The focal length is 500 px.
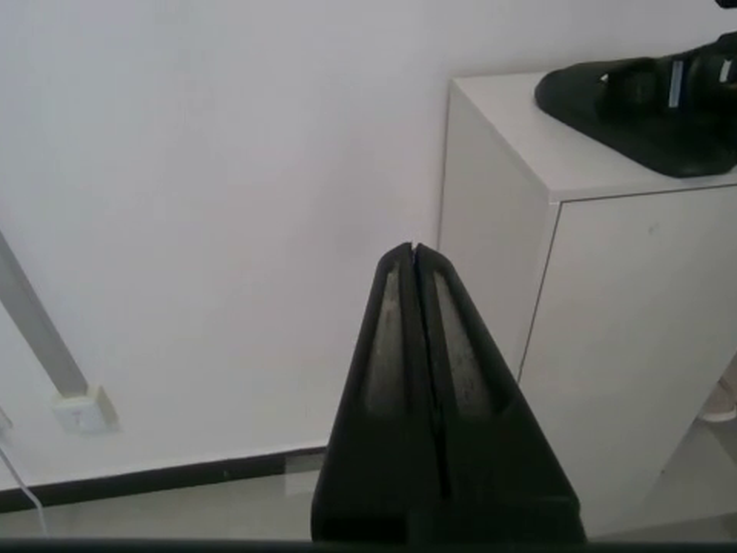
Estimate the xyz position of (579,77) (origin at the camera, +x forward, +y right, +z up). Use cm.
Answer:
(47.2, 19.9, 18.7)

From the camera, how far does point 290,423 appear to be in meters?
0.953

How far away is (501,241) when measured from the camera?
48.1 centimetres

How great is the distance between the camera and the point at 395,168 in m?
0.650

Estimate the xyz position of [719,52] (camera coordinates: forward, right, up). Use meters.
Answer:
(0.367, 0.258, 0.164)

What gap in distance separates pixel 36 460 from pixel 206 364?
15.65 inches

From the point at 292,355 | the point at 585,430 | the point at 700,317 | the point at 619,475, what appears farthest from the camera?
the point at 292,355

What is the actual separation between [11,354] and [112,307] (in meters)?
0.182

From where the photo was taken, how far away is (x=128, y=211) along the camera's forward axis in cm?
63.0

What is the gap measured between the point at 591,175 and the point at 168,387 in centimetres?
72.8

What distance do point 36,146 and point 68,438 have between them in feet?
1.813

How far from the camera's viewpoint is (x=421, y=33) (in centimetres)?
55.5

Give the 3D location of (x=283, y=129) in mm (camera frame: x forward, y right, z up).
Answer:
(599, -100, 173)

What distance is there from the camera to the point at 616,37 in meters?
0.590

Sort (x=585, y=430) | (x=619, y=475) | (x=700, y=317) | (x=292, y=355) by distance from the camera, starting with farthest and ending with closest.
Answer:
(x=292, y=355) → (x=619, y=475) → (x=585, y=430) → (x=700, y=317)

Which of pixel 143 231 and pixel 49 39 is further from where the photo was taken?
pixel 143 231

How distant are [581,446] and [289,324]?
444 mm

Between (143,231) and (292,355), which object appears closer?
(143,231)

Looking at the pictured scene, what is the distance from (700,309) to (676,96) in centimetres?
19.6

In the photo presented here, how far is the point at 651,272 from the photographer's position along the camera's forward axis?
422 millimetres

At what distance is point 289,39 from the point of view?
1.767 feet

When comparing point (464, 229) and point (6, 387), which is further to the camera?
point (6, 387)

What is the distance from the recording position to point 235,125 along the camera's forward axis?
1.923 ft
